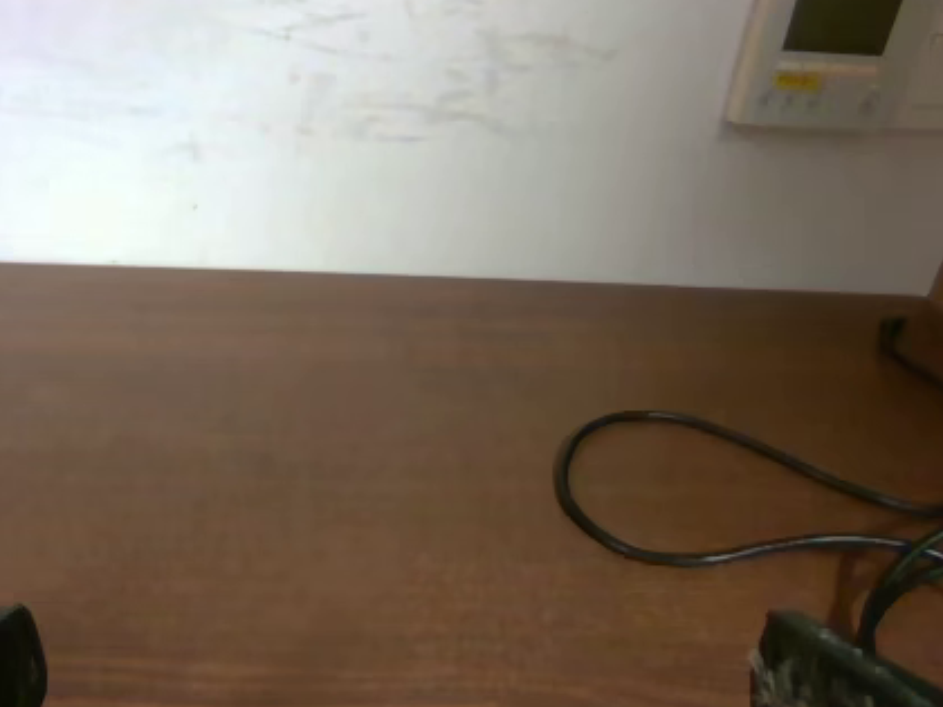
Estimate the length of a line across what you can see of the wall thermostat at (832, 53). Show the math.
Physical span: about 13.8 cm
Opposite edges: (742, 53), (917, 53)
Span in pixels = 917 - 742 = 175 px
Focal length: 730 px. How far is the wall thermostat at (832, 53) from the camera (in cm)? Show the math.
Depth = focal length * physical span / span in pixels = 730 * 13.8 / 175 = 57.6 cm
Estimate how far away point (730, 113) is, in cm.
57.0
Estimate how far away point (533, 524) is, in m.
0.362
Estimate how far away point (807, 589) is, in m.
0.334
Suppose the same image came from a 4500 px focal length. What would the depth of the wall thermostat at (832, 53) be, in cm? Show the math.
Depth = focal length * physical span / span in pixels = 4500 * 13.8 / 175 = 354.9 cm
